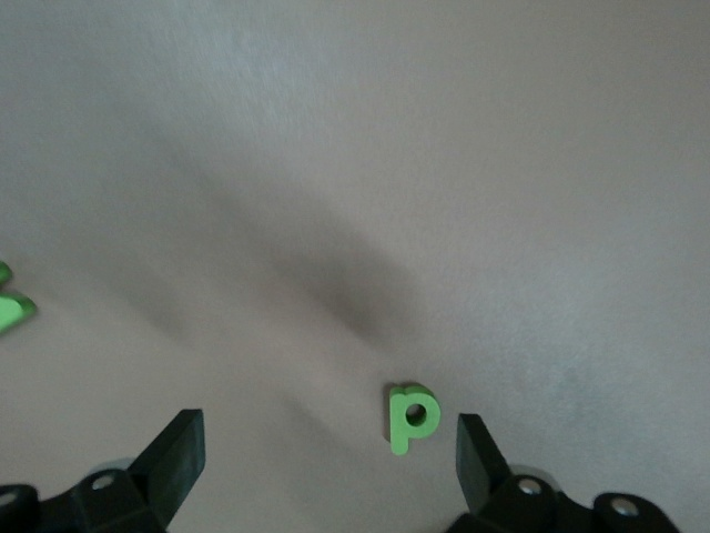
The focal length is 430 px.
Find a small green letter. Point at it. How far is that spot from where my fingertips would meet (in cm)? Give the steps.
Where the fingertips would meet: at (331, 434), depth ≈ 16.4 cm
Small green letter: at (419, 424), depth ≈ 21.9 cm
Ahead = object depth − fingertip depth = 21.9 − 16.4 = 5.5 cm
Right of the fingertips ≈ 4.2 cm
Down from the fingertips ≈ 1.6 cm
Total distance = √(ahead² + right² + down²) = √(5.5² + 4.2² + 1.6²) = 7.1 cm
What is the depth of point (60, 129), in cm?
19.8
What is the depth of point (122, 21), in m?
0.191
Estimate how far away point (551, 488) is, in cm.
10.5
